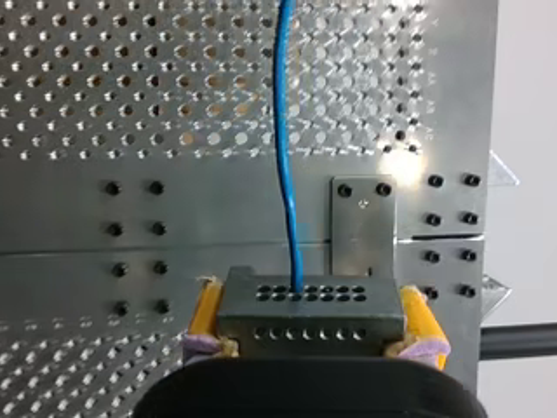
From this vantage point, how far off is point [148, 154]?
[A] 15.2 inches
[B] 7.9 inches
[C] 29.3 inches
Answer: [A]
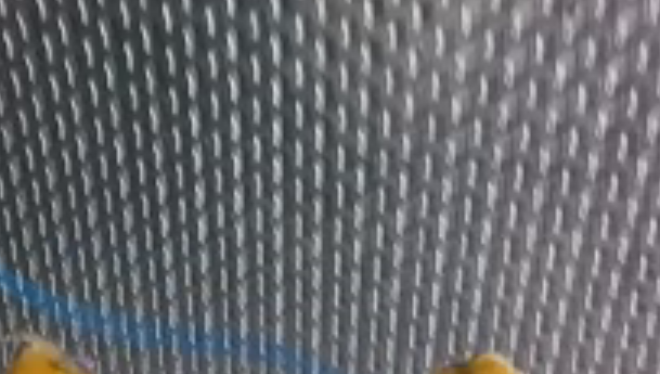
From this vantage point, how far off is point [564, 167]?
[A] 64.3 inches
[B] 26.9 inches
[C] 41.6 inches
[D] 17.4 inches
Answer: [D]
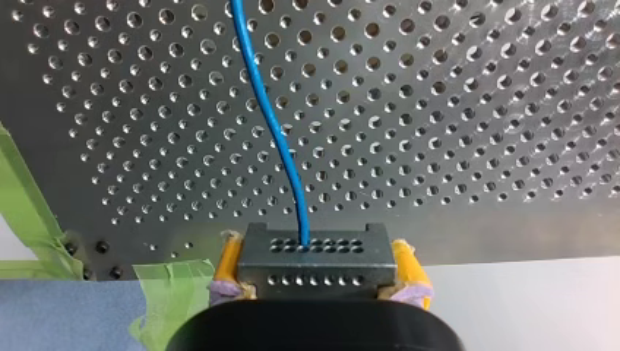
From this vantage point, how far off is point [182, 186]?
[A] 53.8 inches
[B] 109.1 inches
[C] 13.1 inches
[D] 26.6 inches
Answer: [C]
